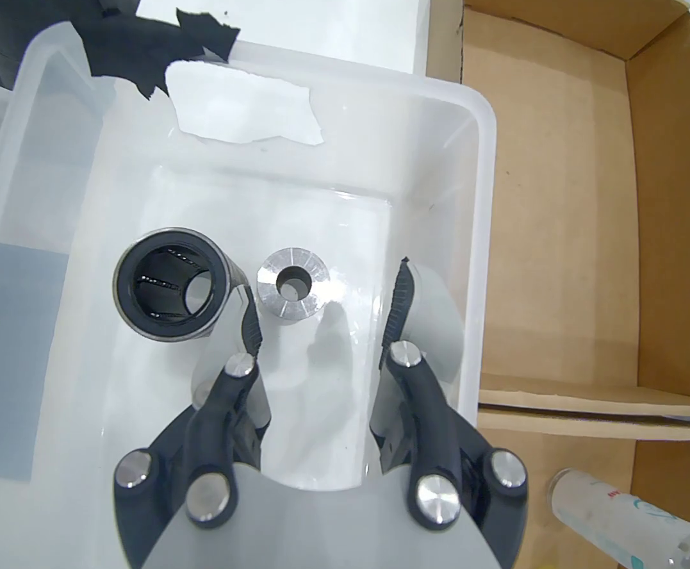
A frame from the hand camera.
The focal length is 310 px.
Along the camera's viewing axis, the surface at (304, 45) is 0.231 m out.
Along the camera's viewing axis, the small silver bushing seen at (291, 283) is 0.177 m out.
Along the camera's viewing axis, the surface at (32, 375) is 0.176 m out.
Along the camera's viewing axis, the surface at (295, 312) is 0.157 m out.
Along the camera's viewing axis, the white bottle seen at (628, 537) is 0.153 m out.
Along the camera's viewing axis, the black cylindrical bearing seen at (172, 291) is 0.173 m out.
